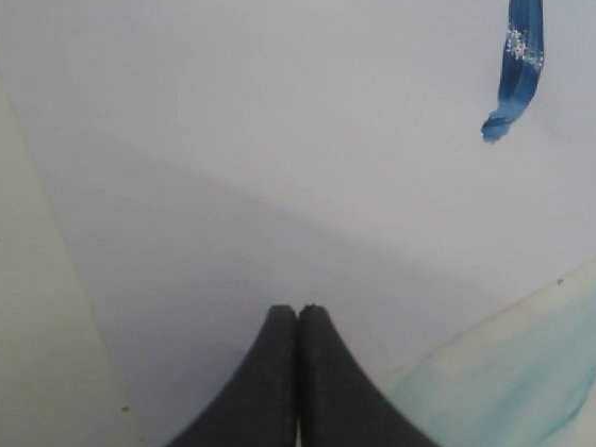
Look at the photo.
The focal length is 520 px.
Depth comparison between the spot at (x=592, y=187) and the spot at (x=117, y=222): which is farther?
The spot at (x=592, y=187)

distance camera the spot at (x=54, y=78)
Roughly 0.137 m

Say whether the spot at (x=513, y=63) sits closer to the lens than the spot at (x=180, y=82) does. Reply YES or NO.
NO

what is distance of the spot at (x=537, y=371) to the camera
Roughly 0.153 m

